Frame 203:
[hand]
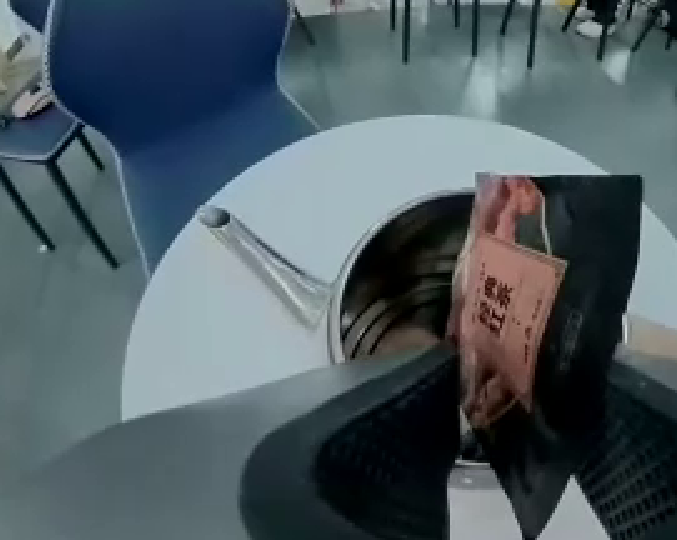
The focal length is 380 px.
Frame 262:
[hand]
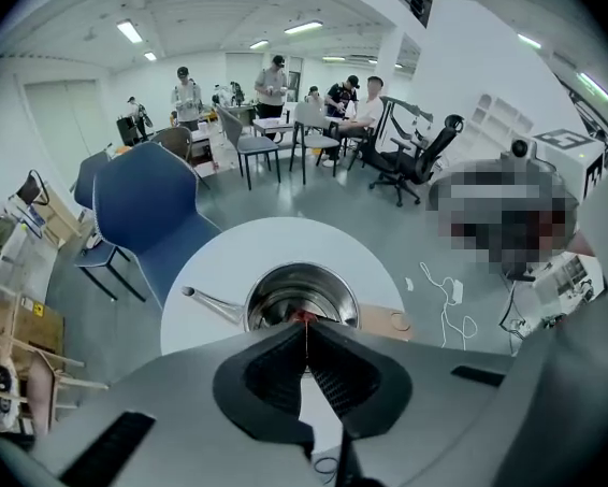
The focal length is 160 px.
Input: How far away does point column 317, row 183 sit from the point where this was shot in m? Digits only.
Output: 1.96
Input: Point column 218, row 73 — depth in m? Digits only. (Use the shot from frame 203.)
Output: 0.77
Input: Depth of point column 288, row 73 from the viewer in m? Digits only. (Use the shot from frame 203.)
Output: 1.71
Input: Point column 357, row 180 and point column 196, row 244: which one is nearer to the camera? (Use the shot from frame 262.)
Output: point column 196, row 244
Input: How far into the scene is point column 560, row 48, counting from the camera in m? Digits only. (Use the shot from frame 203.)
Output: 1.60
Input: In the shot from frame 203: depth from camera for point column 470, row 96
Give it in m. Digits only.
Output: 1.47
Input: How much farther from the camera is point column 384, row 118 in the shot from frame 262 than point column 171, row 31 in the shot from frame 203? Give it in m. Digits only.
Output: 1.38
